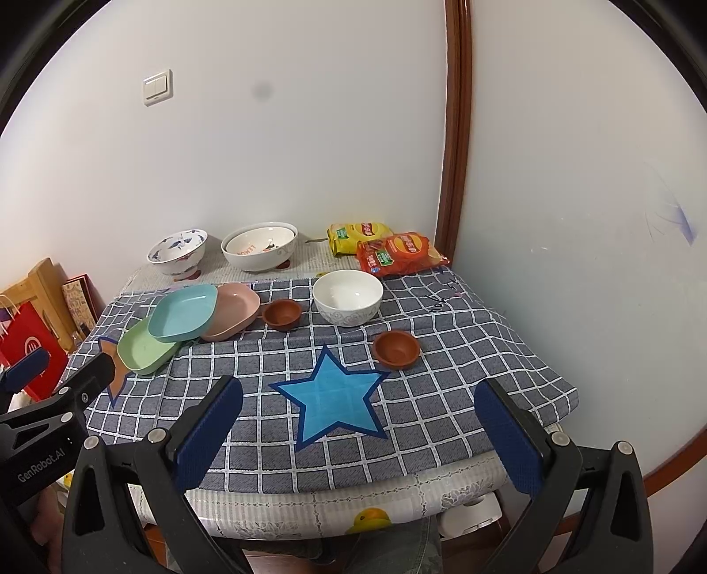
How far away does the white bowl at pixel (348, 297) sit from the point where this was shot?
About 512 millimeters.
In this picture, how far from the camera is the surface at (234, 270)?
About 634 millimeters.
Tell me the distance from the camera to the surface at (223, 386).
About 94 millimeters.
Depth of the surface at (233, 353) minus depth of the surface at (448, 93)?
About -159 millimeters.
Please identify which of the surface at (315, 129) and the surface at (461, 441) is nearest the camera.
The surface at (461, 441).
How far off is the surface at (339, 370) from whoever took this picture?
About 402 millimeters.
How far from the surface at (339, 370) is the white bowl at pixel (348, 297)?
About 157 millimeters.
